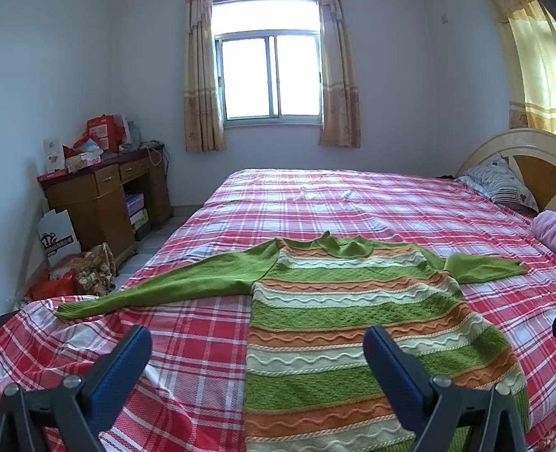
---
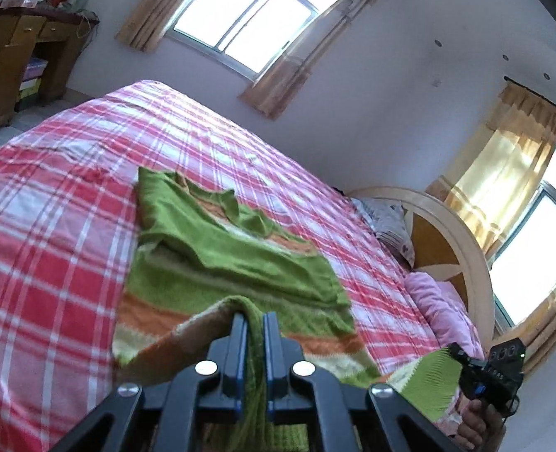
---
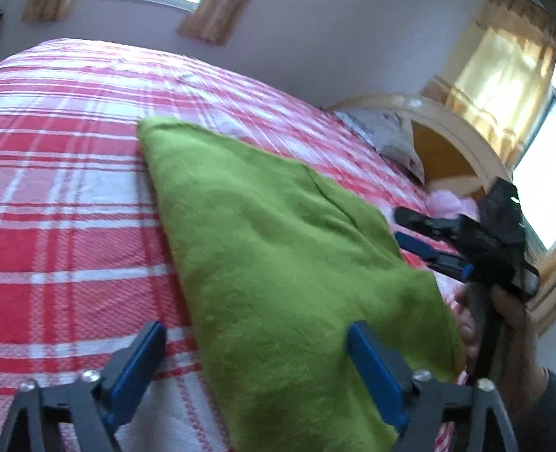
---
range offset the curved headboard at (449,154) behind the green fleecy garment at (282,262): 41.7 in
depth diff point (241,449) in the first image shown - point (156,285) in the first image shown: -8.8 in
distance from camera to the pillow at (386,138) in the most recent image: 47.4 in
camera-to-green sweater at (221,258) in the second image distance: 13.0 in
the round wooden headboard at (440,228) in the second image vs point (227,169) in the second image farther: the round wooden headboard at (440,228) in the second image
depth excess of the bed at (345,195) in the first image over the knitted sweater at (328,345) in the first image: 26.7 in
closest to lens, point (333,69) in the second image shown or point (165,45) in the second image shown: point (165,45) in the second image shown
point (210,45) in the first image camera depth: 72.5 in
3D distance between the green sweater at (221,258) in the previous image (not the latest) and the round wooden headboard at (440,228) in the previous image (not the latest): 67.6 in
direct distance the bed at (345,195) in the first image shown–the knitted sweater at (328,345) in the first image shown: 30.0 in
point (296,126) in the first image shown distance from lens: 87.8 in
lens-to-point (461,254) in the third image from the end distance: 20.2 in
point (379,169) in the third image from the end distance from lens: 90.9 in
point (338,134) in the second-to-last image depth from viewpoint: 96.0 in
